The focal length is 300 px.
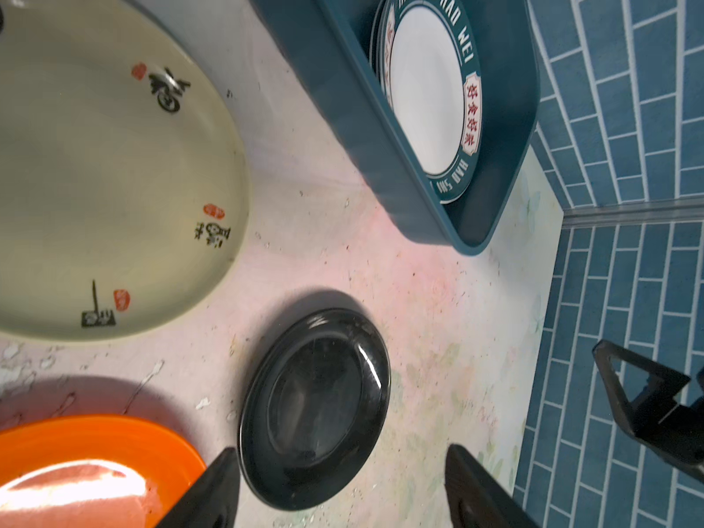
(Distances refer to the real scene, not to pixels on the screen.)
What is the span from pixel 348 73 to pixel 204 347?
0.180 meters

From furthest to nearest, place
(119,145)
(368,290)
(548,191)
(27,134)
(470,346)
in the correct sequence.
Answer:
(548,191) → (470,346) → (368,290) → (119,145) → (27,134)

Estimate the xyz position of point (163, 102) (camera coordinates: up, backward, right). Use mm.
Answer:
(82, -161, -102)

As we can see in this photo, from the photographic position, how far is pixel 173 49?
15.6cm

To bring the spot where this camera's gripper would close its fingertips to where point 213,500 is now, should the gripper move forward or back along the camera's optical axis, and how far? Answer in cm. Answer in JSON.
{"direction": "back", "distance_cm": 2.4}

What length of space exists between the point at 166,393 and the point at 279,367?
0.069m

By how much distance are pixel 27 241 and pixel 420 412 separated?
36.5 cm

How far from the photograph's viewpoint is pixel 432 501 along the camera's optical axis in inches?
15.06

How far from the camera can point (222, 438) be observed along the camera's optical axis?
194mm

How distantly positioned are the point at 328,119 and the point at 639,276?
731mm

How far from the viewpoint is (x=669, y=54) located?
0.388 metres

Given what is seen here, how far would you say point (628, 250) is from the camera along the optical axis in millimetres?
638

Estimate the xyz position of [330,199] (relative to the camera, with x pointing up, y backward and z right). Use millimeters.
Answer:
(49, -243, -18)

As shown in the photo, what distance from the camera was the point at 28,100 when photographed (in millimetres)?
128

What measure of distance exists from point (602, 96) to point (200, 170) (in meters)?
0.578

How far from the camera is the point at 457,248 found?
245mm

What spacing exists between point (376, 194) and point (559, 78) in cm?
39.2

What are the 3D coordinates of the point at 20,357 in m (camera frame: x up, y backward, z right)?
(-0.041, -0.131, -0.154)

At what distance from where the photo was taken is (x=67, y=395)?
0.142 meters

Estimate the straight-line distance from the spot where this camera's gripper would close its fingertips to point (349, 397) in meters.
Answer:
0.174

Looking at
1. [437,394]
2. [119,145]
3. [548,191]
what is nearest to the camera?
[119,145]

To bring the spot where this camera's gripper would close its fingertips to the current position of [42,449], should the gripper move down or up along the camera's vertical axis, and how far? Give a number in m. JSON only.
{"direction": "down", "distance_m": 0.025}

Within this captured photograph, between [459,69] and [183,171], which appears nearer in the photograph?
[183,171]

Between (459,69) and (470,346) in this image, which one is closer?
(459,69)

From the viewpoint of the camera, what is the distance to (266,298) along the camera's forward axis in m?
0.210

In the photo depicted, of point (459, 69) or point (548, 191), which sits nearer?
point (459, 69)

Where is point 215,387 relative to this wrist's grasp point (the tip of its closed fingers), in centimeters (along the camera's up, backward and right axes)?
(-2.2, -9.6, -8.8)
